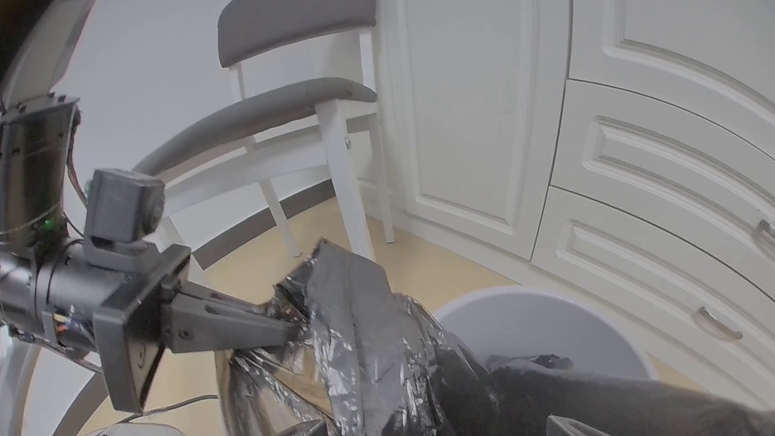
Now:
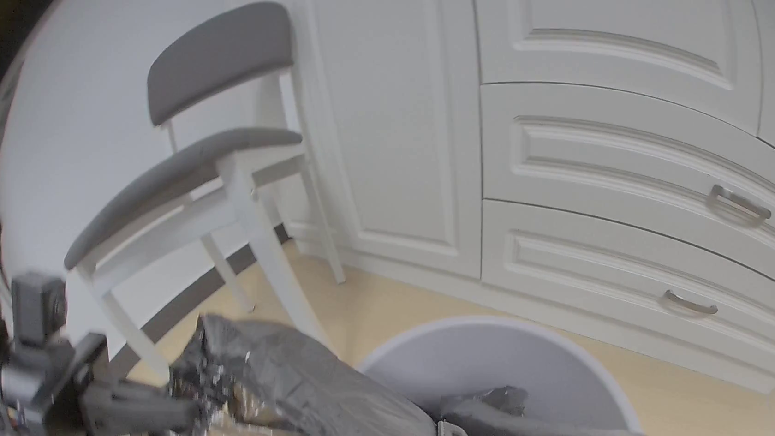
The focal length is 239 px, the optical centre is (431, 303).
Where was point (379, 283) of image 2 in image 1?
[428, 249]
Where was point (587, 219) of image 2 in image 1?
[643, 224]
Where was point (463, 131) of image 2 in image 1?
[542, 118]
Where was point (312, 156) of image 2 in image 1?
[382, 116]
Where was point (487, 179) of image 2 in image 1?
[557, 167]
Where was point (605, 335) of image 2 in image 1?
[635, 338]
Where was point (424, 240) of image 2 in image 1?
[482, 214]
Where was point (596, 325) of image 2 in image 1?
[629, 326]
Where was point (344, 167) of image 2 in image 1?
[415, 132]
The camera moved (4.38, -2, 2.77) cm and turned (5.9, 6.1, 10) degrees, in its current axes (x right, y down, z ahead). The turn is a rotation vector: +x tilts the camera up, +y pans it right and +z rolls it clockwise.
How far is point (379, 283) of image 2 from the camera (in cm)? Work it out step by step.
Match in image 1: (428, 249)
Lens distortion: small
Corrected for the turn = (428, 249) rotated by (-5.9, -6.1, -10) degrees = (396, 277)
Shift in x = 396 - 379 = 17 px
Pixels from centre = 396 - 431 = -35 px
Depth = (focal length * move right - pixels from centre * move ahead) / shift = (239 * 4.38 - (-35) * 2.77) / 17 = (1046.82 - (-96.95)) / 17 = 1143.77 / 17 = 67.3 cm
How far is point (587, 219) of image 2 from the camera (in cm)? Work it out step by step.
Match in image 1: (643, 224)
Lens distortion: too large to triangulate
Depth: about 31.8 cm
